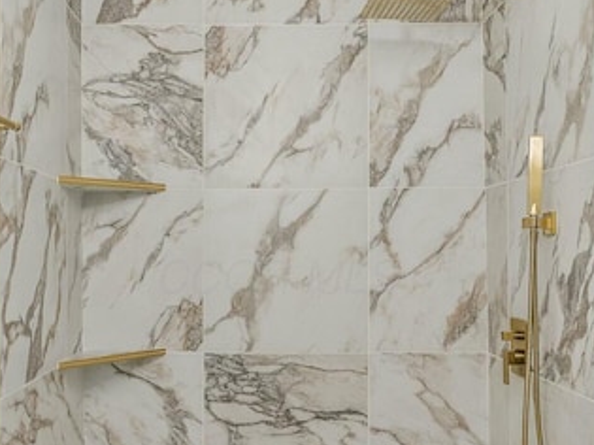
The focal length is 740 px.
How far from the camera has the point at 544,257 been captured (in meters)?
1.96

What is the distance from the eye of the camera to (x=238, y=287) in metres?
2.49

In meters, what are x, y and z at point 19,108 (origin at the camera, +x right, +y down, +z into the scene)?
(-0.67, -0.27, 1.80)

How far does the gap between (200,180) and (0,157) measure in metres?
0.94

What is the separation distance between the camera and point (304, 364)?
248cm

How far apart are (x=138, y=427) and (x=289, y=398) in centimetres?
52

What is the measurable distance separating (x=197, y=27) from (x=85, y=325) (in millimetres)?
1065

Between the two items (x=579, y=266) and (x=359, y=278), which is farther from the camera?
(x=359, y=278)

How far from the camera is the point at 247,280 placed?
2.49 m

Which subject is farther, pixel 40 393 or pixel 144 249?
pixel 144 249

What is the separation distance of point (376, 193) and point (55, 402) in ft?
3.96

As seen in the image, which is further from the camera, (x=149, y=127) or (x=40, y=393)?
(x=149, y=127)

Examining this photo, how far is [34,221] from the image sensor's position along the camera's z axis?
75.3 inches

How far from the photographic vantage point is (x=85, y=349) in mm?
2450

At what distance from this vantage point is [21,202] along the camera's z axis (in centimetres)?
180

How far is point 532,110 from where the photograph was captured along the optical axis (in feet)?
6.82

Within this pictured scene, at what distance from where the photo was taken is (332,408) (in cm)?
247

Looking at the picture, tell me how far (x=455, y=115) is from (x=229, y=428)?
129 centimetres

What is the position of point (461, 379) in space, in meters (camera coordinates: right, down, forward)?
(0.55, 0.53, 2.48)

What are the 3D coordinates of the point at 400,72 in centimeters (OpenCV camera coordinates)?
(34, -50, 254)

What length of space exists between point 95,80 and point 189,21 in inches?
14.6
